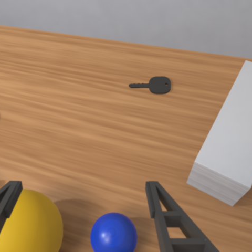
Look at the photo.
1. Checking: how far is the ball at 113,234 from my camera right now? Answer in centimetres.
20.4 centimetres
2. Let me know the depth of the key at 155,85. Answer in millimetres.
331 millimetres
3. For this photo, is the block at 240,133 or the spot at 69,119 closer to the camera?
the block at 240,133
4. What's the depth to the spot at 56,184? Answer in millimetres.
270 millimetres
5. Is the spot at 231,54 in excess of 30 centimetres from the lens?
yes
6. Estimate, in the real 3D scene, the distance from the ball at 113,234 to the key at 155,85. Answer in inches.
7.5 inches
